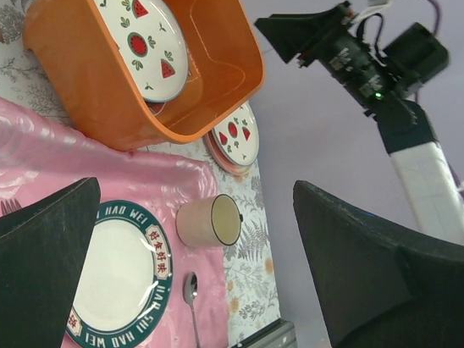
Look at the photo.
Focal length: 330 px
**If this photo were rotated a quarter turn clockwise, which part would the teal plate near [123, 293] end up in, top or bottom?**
top

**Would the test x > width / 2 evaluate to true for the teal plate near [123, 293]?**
no

